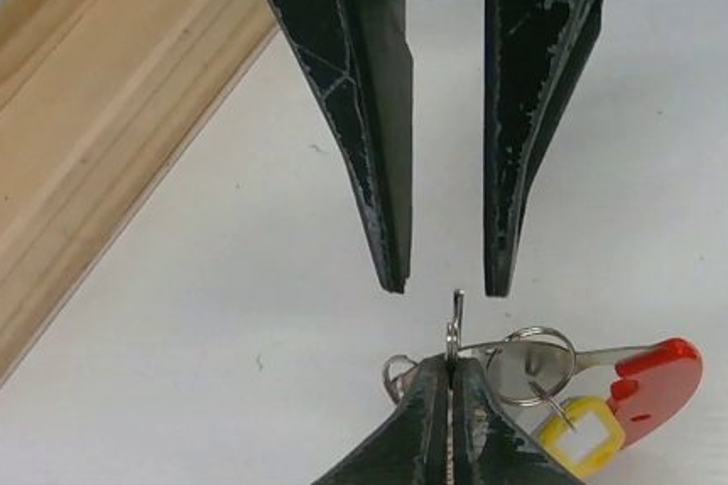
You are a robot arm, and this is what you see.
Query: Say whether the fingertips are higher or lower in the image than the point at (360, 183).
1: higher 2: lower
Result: 2
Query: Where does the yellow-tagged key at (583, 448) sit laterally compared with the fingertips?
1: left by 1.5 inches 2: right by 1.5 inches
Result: 2
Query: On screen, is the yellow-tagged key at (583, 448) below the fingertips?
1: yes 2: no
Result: 1
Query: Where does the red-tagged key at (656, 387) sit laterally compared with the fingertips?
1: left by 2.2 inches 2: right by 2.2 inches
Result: 2
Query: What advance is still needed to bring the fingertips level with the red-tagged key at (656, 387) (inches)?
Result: 0.5 inches
